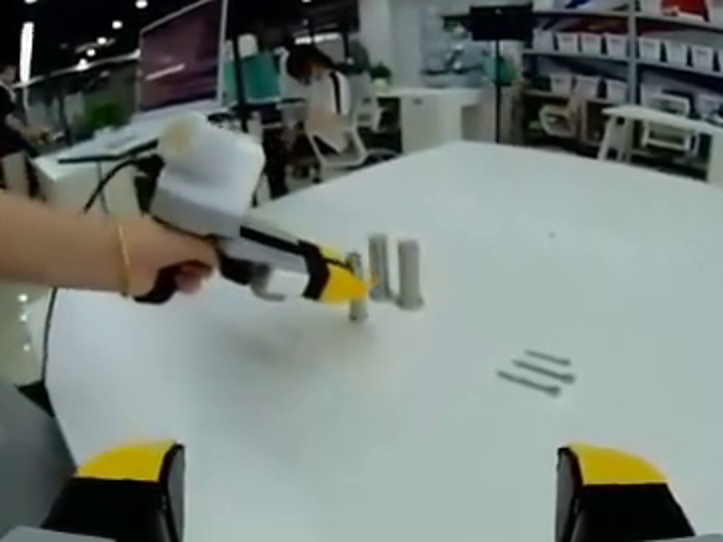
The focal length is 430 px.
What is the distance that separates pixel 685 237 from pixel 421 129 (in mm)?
3224

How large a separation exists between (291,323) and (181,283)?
0.432 feet

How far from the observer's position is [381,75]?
422.5 cm

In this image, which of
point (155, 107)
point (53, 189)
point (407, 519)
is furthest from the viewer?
point (53, 189)

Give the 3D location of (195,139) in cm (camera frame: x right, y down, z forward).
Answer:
(-10.0, -8.0, 23.5)

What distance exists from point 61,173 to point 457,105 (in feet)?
10.460

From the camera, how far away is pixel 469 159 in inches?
39.38

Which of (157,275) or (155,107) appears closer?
(157,275)

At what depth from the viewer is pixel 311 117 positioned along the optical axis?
235.6cm

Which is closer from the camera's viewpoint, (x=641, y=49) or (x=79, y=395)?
(x=79, y=395)

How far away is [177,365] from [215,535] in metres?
0.181

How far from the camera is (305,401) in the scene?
303mm

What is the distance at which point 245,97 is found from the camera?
6.206 feet

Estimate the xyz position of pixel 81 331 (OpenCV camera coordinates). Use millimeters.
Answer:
(-316, 69, 401)

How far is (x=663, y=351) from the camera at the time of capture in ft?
0.996

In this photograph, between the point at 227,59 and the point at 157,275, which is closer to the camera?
the point at 157,275

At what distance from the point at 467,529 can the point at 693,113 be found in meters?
5.240

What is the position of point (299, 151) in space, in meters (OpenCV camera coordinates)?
(-0.374, -0.725, 2.478)

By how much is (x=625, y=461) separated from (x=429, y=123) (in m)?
3.617

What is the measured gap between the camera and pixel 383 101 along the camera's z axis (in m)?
3.793

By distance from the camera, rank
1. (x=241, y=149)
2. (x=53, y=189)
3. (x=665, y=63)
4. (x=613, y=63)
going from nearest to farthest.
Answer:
(x=241, y=149), (x=53, y=189), (x=665, y=63), (x=613, y=63)

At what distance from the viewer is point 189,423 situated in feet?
0.929

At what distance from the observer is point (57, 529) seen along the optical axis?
0.079 metres
